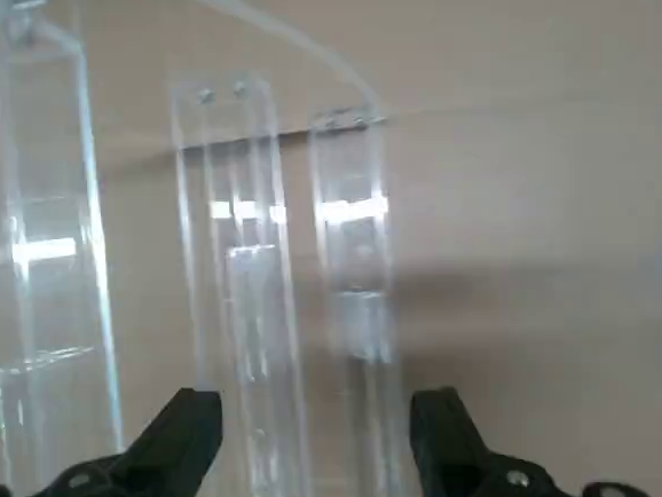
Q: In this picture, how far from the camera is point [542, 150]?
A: The depth is 297 mm.
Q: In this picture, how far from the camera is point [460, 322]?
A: The depth is 310 mm.
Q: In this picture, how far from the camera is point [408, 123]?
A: The depth is 314 mm.
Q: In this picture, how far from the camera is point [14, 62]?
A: The depth is 371 mm.
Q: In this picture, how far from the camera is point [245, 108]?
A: The depth is 335 mm.
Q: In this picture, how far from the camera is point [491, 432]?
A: The depth is 307 mm.
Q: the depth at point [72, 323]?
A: About 366 mm from the camera.
